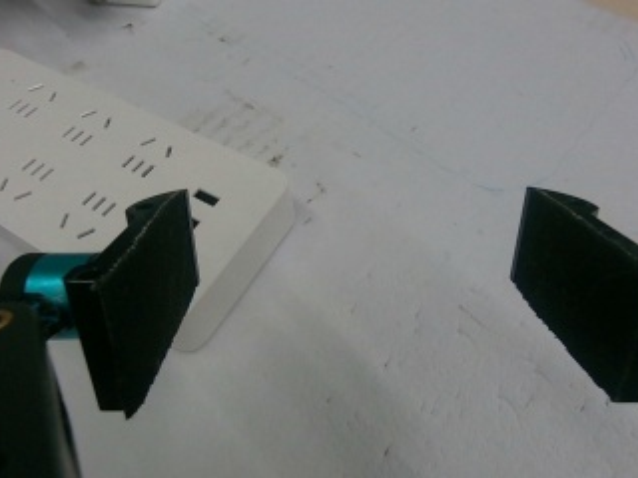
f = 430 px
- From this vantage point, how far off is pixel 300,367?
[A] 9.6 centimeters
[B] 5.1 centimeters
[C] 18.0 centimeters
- C
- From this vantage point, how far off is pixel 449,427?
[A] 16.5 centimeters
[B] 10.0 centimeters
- A
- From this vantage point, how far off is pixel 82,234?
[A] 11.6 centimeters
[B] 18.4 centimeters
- B
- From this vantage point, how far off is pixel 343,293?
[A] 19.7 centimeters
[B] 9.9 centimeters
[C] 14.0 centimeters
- A
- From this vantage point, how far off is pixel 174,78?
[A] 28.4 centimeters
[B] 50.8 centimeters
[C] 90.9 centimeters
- A
